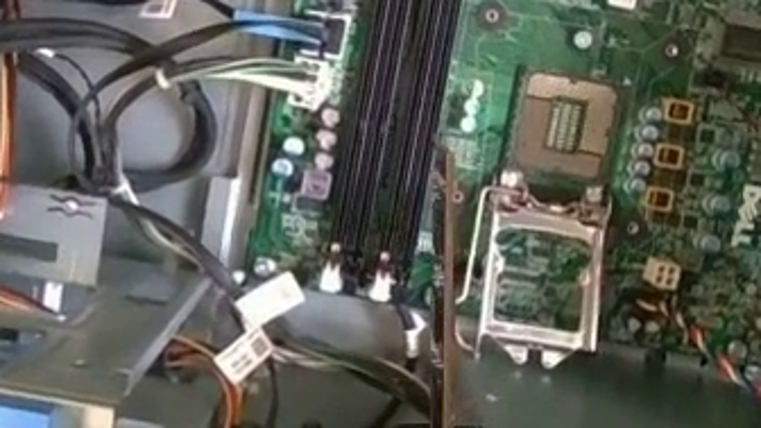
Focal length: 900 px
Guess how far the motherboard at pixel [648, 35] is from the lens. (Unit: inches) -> Around 14.4 inches.
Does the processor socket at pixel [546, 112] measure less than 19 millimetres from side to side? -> No.
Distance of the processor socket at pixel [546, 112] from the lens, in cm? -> Around 36.5 centimetres.
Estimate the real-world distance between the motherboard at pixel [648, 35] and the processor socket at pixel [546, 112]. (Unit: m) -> Around 0.052 metres.
